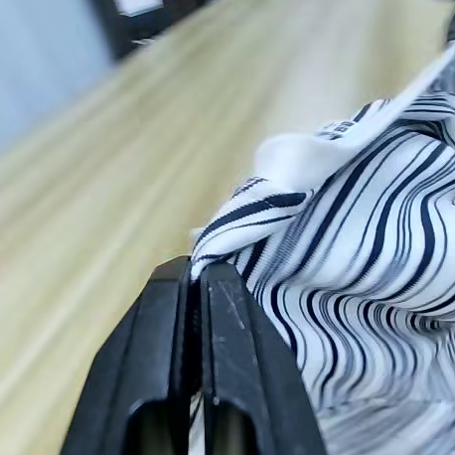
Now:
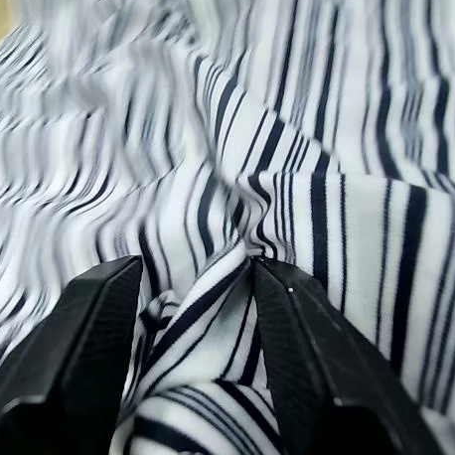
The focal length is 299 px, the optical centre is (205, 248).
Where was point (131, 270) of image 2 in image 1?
on the gripper
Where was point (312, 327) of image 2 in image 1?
on the gripper
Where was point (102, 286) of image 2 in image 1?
on the gripper
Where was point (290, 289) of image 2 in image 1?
on the gripper
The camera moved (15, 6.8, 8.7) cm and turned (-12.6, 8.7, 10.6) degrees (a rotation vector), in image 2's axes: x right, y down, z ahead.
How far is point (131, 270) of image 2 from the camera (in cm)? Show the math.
Match in image 1: it moves with the camera, so can't triangulate
Estimated depth ≈ 8.9 cm
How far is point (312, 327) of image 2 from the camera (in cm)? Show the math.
Match in image 1: it moves with the camera, so can't triangulate
Estimated depth ≈ 6.3 cm
